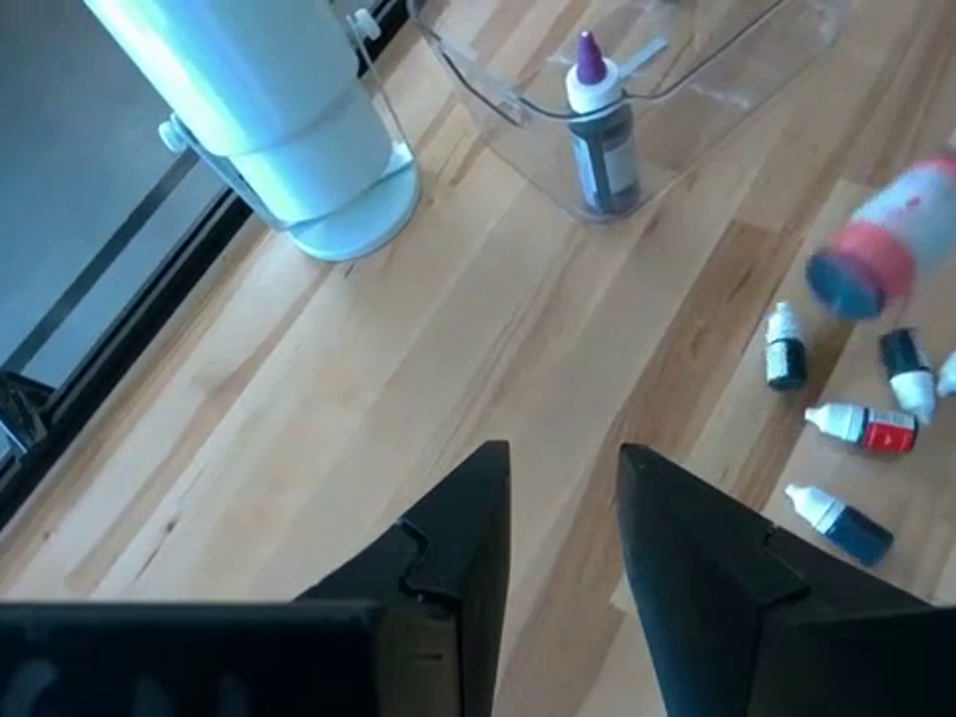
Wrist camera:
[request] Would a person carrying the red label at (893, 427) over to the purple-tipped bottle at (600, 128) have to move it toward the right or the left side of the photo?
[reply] Left
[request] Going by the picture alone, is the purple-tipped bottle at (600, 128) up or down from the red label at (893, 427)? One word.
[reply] Up
